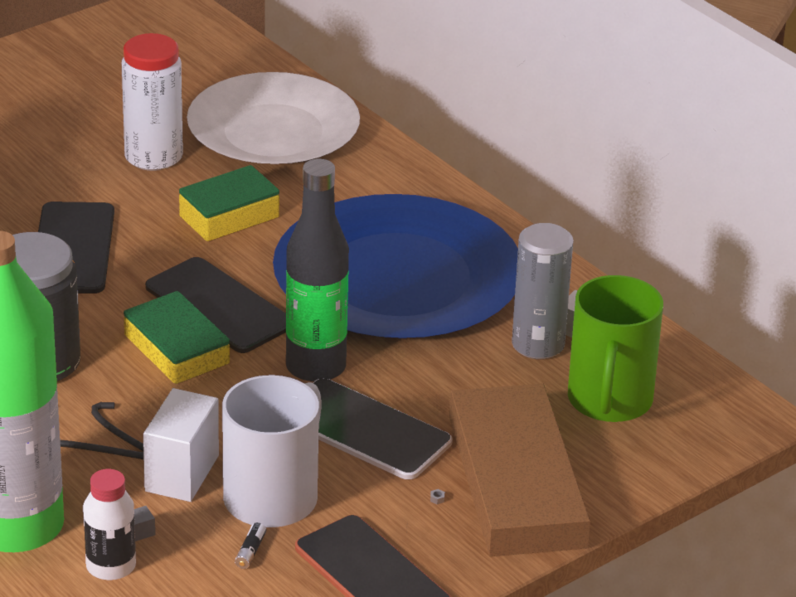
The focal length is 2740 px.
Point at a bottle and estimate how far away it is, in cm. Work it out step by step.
Position in the image: (109, 526)
Opposite edges: (84, 525), (133, 523)
Size in pixels = sqrt((133 - 84)^2 + (525 - 523)^2) = 49 px
Real size ≈ 4.4 cm
Distance from the camera = focal length * real size / size in pixels = 2740 * 4.4 / 49 = 246.0 cm
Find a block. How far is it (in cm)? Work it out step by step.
Position in the image: (181, 444)
Opposite edges: (169, 496), (192, 392)
Size in pixels = sqrt((192 - 169)^2 + (496 - 392)^2) = 107 px
Real size ≈ 9.9 cm
Distance from the camera = focal length * real size / size in pixels = 2740 * 9.9 / 107 = 253.5 cm
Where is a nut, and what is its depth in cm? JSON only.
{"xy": [437, 497], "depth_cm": 254.6}
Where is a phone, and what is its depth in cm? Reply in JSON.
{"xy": [377, 431], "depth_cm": 262.0}
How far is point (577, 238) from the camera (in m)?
3.115
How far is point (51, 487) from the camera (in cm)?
245.9
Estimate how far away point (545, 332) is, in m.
2.711
